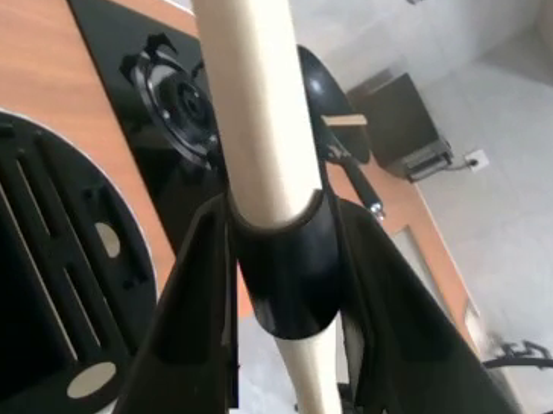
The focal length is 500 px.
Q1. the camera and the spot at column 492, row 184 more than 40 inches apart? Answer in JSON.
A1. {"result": true}

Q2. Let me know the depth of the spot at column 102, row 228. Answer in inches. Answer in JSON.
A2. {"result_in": 9}

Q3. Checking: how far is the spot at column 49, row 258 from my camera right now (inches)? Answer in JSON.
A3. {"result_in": 8}

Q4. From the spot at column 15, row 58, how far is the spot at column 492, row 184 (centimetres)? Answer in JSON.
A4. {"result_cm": 165}

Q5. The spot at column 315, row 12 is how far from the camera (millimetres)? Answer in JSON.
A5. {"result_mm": 1236}

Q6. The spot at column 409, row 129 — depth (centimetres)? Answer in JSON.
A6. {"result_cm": 172}

